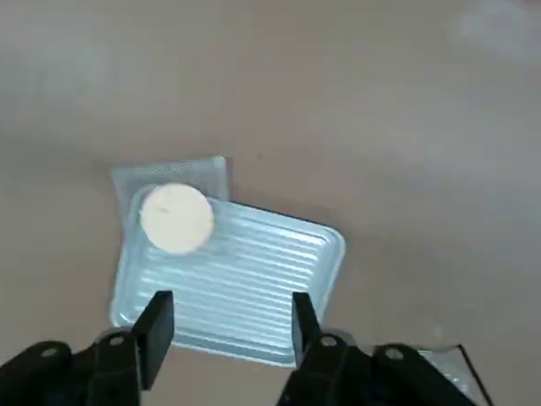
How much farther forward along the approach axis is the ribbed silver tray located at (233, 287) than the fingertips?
Roughly 10.9 inches.
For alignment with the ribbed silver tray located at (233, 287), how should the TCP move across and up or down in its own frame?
Left by 0.8 inches and down by 4.1 inches.
